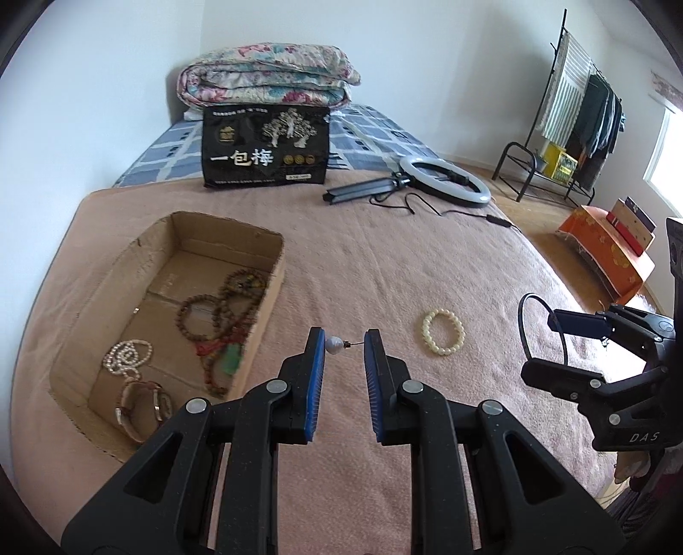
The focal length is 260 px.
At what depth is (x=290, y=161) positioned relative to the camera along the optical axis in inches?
17.31

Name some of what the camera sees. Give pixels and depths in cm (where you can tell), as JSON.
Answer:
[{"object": "ring light", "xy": [444, 179]}, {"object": "pearl strand", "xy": [126, 356]}, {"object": "pearl stud earring", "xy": [334, 343], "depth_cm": 12.1}, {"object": "watch", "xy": [142, 405], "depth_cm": 16.2}, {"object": "cardboard box", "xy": [273, 273]}, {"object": "cream bead bracelet", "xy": [443, 332]}]

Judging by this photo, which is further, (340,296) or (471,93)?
(471,93)

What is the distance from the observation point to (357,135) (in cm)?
83.7

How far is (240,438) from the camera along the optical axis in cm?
5.5

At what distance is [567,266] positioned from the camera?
1119 mm

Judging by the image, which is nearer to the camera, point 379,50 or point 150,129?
point 150,129

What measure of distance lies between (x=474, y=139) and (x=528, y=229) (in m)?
0.918

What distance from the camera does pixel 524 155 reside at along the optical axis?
1661mm

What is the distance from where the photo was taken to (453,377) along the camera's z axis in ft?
0.821

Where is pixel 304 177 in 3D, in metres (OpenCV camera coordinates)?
(-0.071, -0.172, 0.467)

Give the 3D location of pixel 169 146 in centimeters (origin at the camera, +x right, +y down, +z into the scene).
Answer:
(-53.9, -38.2, 62.2)

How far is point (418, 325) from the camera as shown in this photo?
0.295m

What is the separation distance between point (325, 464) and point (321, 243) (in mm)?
279

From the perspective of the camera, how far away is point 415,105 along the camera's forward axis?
57.90 inches

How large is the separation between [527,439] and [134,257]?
0.344m

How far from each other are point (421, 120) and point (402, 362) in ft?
6.201

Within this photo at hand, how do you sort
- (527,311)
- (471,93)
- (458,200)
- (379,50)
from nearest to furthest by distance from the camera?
(527,311)
(458,200)
(379,50)
(471,93)
